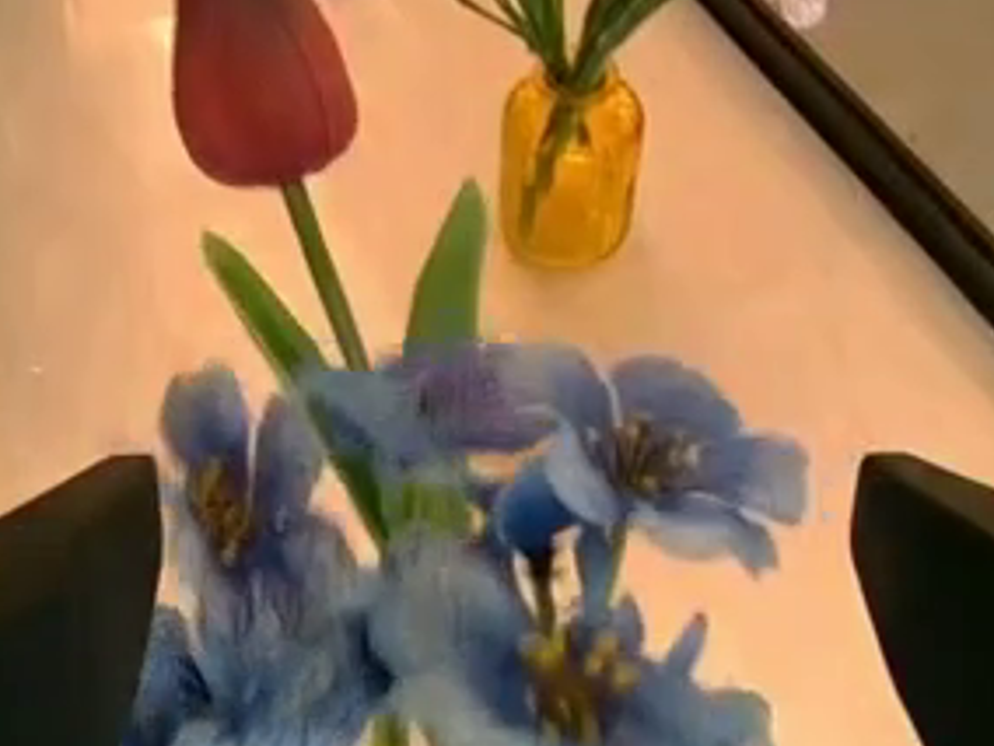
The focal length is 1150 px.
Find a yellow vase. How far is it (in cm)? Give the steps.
Pixel: (568, 218)
Opposite edges: (502, 169), (635, 169)
Span in the image = 635 - 502 = 133 px
Real span ~ 5.8 cm
Depth = focal length * real span / span in the image = 1150 * 5.8 / 133 = 50.2 cm
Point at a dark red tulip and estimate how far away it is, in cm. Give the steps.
Pixel: (257, 71)
Opposite edges: (173, 56), (341, 56)
Span in the image = 341 - 173 = 168 px
Real span ~ 3.1 cm
Depth = focal length * real span / span in the image = 1150 * 3.1 / 168 = 21.2 cm
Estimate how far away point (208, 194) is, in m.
0.595
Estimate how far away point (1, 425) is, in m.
0.518
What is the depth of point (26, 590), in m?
0.077
